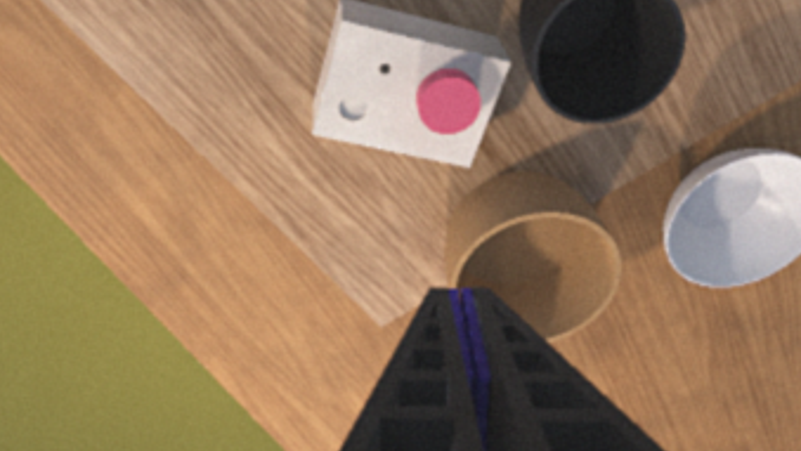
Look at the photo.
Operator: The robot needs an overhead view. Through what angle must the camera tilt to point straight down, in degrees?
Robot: 36 deg
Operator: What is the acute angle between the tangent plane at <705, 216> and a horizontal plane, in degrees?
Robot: 2 deg
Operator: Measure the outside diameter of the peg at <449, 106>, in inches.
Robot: 1.4 in
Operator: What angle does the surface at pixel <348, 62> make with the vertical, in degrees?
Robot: 90 deg
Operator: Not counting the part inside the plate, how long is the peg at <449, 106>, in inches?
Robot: 0.5 in
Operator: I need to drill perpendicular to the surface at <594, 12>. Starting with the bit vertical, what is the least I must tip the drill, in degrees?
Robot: 0 deg
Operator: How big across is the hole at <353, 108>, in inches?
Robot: 0.7 in
